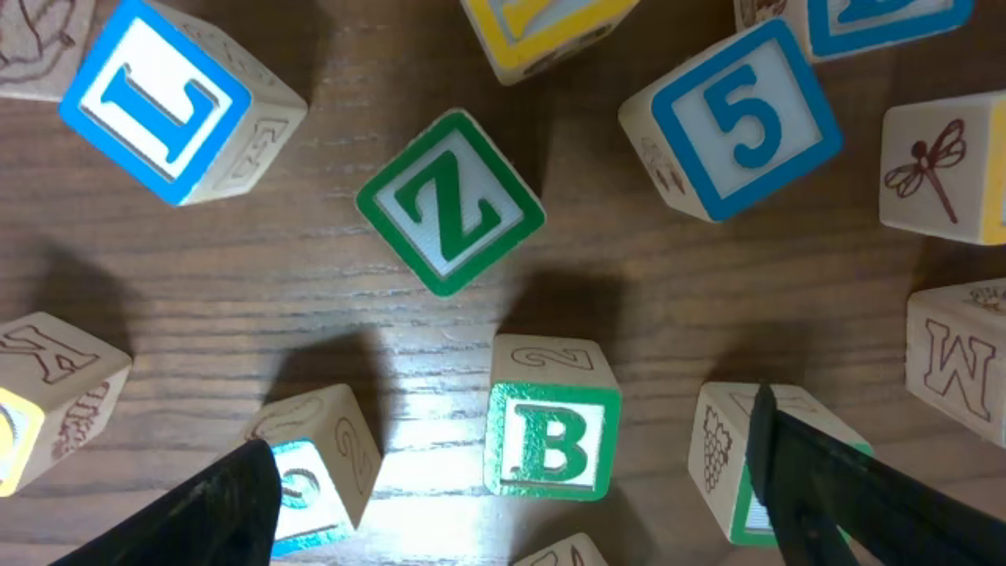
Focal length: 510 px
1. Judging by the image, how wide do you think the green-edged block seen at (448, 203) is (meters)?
I'd estimate 0.030 m.
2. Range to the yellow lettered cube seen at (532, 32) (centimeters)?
9.6 cm, roughly.
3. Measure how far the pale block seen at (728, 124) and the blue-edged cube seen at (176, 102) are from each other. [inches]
Close to 4.3 in.
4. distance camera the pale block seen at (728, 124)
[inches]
Depth: 3.9 in.
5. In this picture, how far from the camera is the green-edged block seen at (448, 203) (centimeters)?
Estimated at 10.5 cm.
